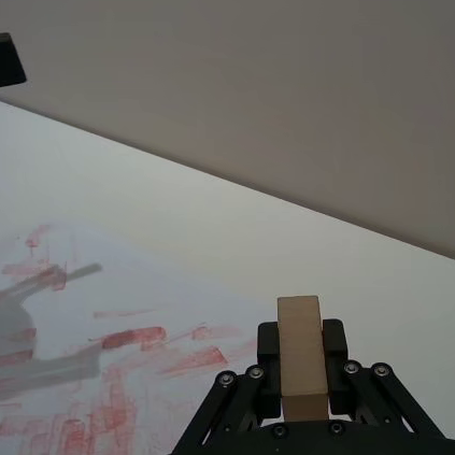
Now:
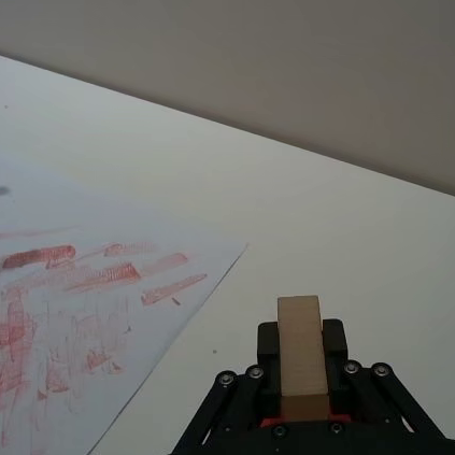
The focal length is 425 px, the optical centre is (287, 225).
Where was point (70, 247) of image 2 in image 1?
[161, 329]
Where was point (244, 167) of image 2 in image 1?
[314, 248]
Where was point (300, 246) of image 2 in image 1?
[374, 335]
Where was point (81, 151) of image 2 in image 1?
[163, 228]
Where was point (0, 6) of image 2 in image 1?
[92, 91]
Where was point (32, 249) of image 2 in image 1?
[127, 329]
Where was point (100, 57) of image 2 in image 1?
[178, 137]
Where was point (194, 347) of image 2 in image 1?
hidden
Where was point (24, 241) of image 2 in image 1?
[119, 321]
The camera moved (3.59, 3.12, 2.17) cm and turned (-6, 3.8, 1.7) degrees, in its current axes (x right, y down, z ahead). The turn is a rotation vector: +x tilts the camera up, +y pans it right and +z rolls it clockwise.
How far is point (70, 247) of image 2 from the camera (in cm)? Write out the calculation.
Same point in image 1: (161, 329)
Lens distortion: small
With the camera's turn undone = (161, 329) rotated by (6, -3.8, -1.7) degrees = (135, 289)
Parallax in x = 135 − 70 = 65 px
Pixels from centre = 135 − 287 = -152 px
Depth = (focal length × move right − pixels from centre × move ahead) ÷ parallax = (425 × 3.59 − (-152) × 2.17) ÷ 65 = (1525.75 − (-329.84)) ÷ 65 = 1855.59 ÷ 65 = 28.5 cm
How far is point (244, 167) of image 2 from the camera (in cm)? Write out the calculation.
Same point in image 1: (314, 248)
Lens distortion: small
With the camera's turn undone = (314, 248) rotated by (6, -3.8, -1.7) degrees = (286, 203)
Parallax in x = 286 − 244 = 42 px
Pixels from centre = 286 − 287 = -1 px
Depth = (focal length × move right − pixels from centre × move ahead) ÷ parallax = (425 × 3.59 − (-1) × 2.17) ÷ 42 = (1525.75 − (-2.17)) ÷ 42 = 1527.92 ÷ 42 = 36.4 cm
